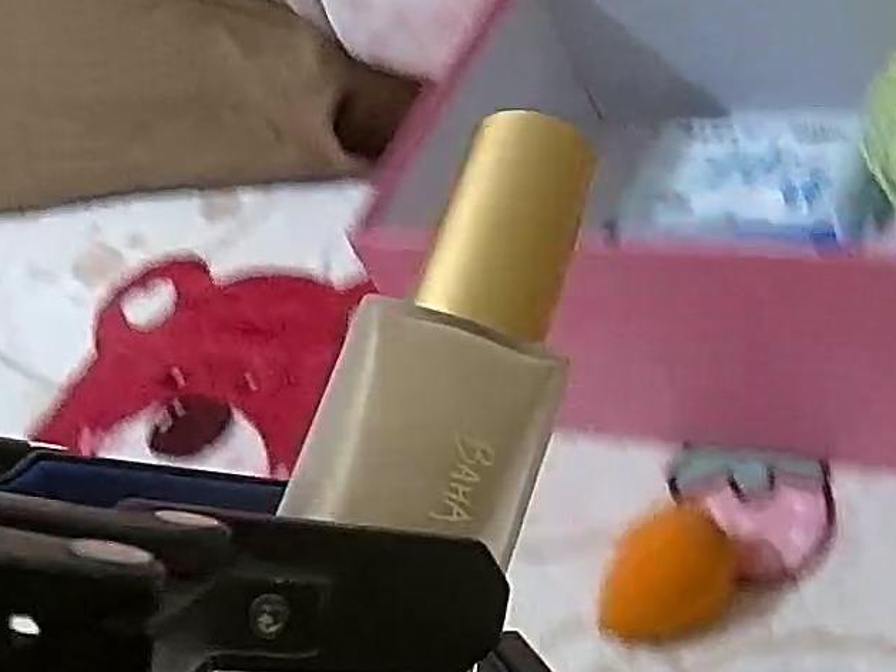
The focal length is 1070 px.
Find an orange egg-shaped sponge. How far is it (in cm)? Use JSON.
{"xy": [670, 577], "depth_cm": 33.4}
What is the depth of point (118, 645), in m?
0.077
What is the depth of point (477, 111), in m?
0.445
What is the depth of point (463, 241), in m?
0.160
